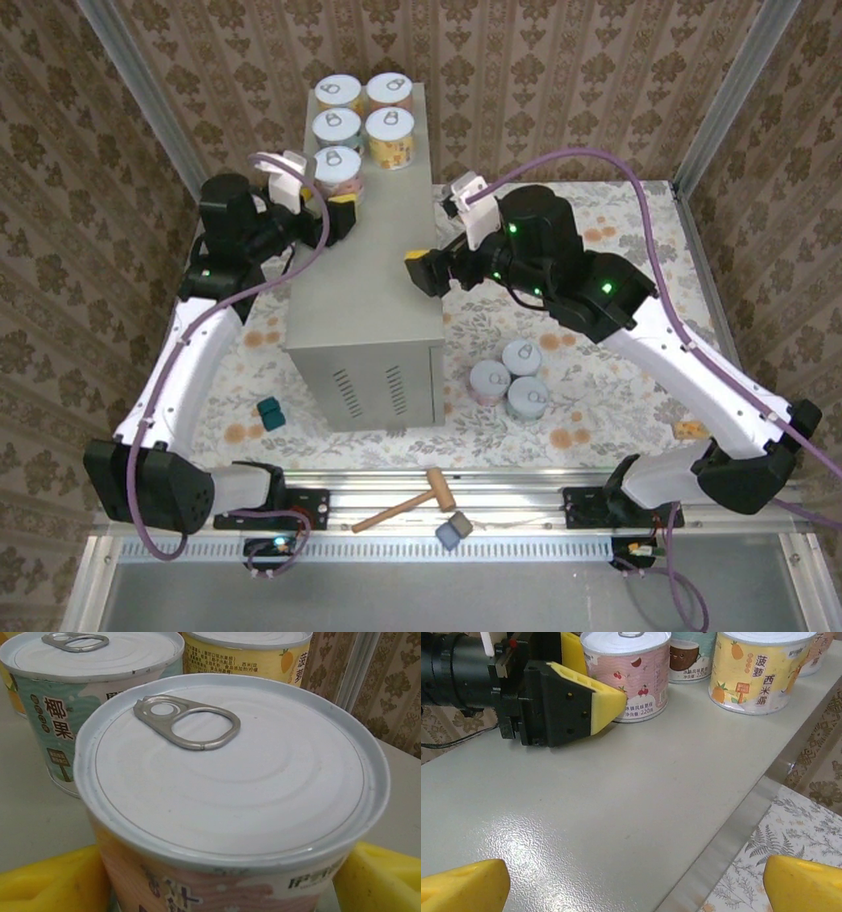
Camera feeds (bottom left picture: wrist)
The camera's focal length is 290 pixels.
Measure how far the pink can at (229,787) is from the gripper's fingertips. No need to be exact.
4 cm

